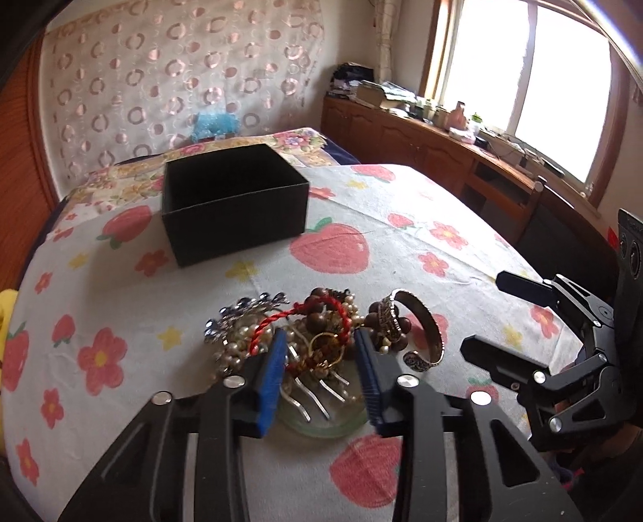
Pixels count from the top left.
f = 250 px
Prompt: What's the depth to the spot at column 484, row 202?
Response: Approx. 4 feet.

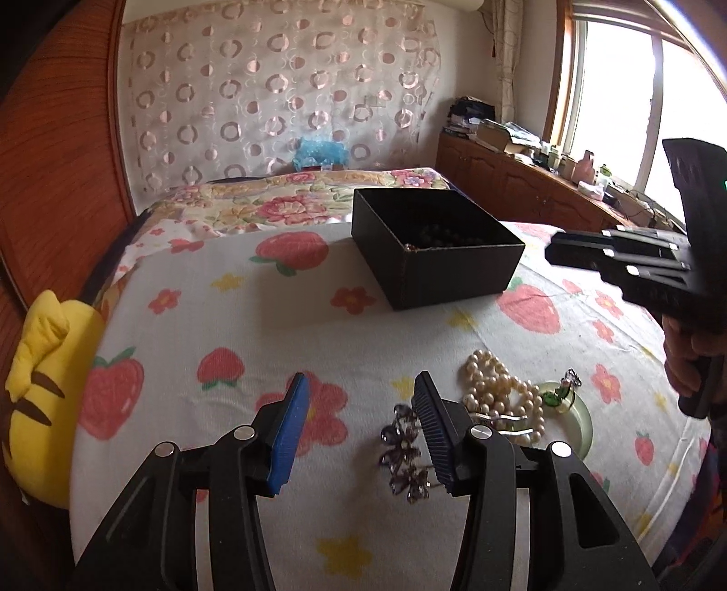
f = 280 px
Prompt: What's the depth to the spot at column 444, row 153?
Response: Approx. 6 feet.

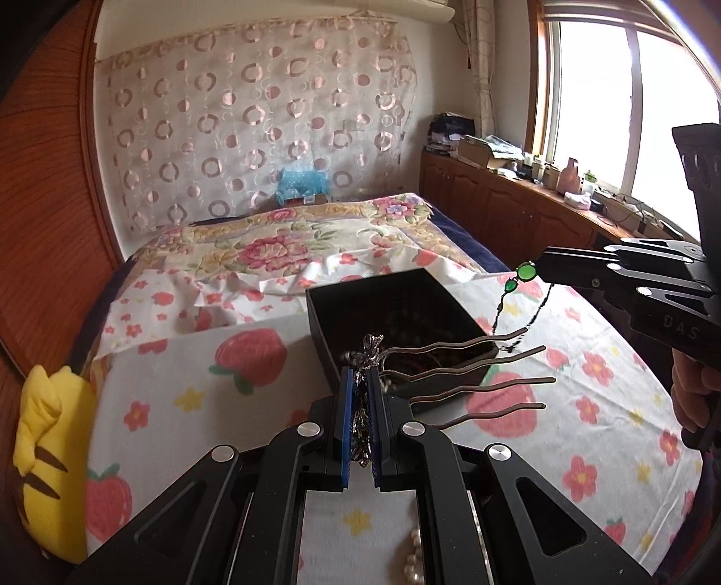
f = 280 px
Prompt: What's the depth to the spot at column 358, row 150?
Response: Approx. 6 feet.

